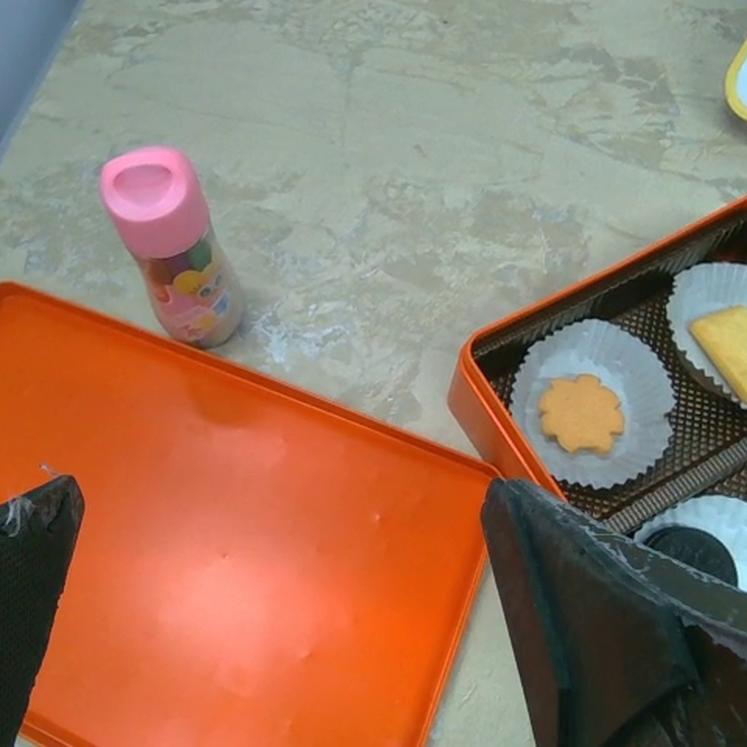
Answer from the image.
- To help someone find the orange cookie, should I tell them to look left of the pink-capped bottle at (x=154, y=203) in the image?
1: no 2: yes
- 1
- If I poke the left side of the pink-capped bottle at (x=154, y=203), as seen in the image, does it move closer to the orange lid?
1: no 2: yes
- 2
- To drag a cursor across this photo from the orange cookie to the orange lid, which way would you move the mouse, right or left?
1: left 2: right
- 1
